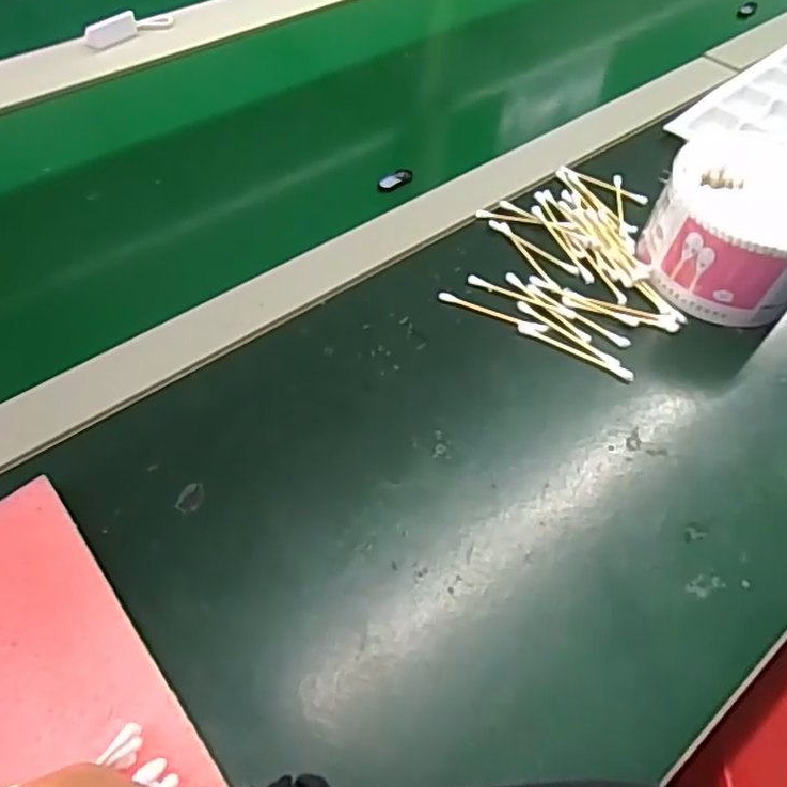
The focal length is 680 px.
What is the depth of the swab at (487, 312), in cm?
44.6
